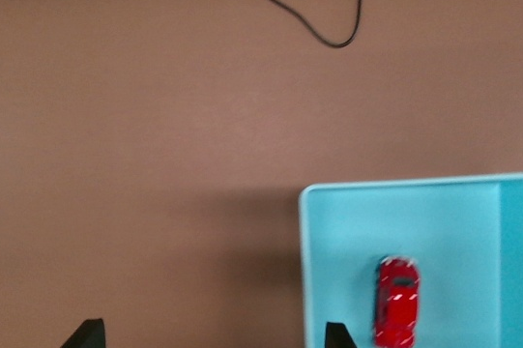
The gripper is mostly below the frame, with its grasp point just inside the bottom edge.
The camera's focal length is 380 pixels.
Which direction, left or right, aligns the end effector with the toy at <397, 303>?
Right
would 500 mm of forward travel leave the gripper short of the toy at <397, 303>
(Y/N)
N
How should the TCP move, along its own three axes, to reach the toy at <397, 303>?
181 mm right / 85 mm down / 232 mm forward
